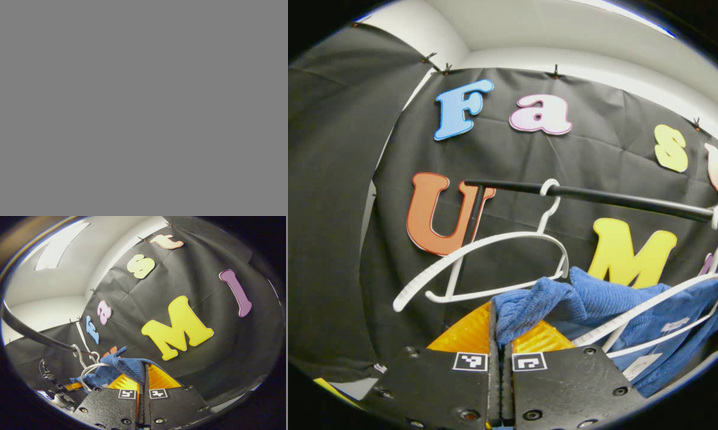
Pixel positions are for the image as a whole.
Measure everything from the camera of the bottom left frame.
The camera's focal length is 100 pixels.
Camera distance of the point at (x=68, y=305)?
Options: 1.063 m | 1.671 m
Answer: 1.671 m
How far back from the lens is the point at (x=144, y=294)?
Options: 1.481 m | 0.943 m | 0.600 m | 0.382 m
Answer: 0.600 m
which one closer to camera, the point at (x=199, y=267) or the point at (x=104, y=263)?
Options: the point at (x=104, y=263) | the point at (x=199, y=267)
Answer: the point at (x=199, y=267)
